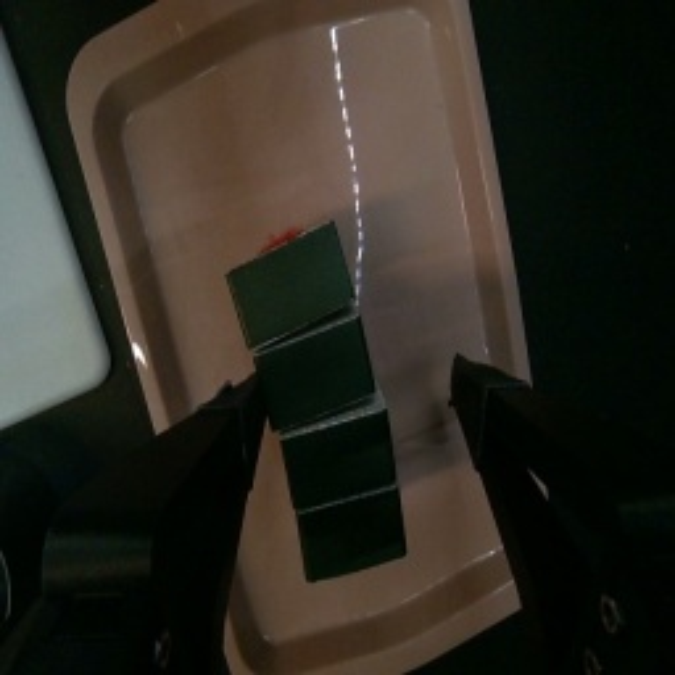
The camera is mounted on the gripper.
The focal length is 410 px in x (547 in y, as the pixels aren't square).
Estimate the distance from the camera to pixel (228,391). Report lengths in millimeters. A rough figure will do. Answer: 125
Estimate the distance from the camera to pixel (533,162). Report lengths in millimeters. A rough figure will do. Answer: 174
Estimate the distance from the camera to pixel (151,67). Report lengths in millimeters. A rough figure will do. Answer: 152
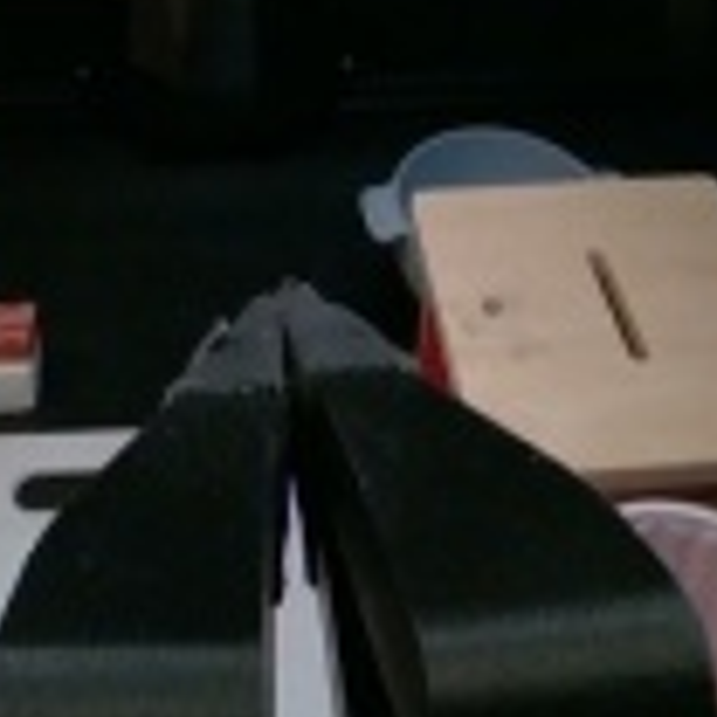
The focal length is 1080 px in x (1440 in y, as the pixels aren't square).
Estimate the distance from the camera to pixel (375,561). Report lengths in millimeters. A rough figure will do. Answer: 92
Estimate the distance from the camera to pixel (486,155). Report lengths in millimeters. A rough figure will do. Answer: 675
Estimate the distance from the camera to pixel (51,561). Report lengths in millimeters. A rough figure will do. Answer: 83
